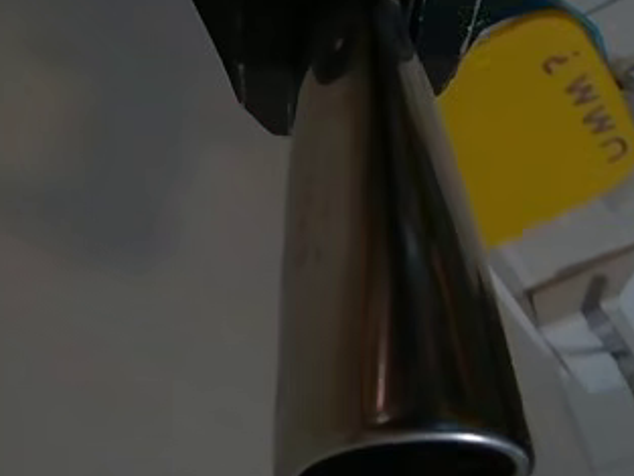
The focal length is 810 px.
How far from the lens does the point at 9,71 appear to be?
1.071ft

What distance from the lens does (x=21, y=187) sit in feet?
0.999

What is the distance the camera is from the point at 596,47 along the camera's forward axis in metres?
0.629

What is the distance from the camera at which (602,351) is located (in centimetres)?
123.6

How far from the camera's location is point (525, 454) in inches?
2.92

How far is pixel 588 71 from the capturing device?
631 millimetres

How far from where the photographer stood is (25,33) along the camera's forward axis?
13.73 inches

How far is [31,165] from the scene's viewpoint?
31.5 centimetres

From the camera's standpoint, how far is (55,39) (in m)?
0.368
